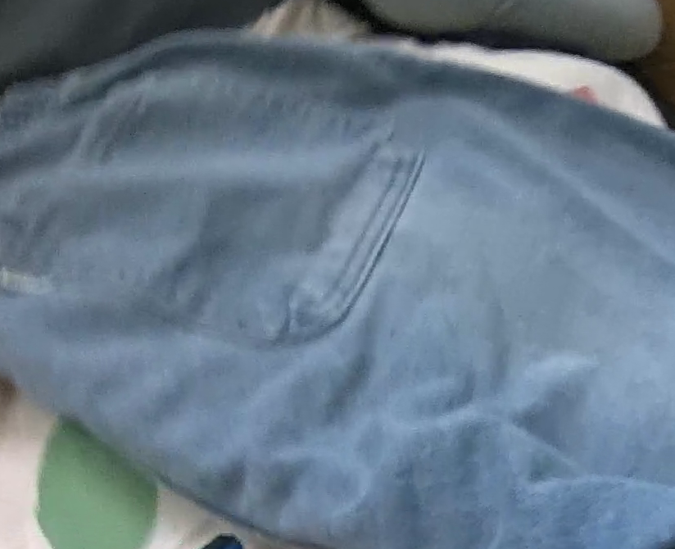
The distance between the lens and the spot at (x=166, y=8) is 42.2 cm.
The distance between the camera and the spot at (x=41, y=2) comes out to 36.9 cm.
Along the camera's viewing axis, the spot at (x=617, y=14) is 50.0 cm out.
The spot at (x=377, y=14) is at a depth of 48.7 cm.
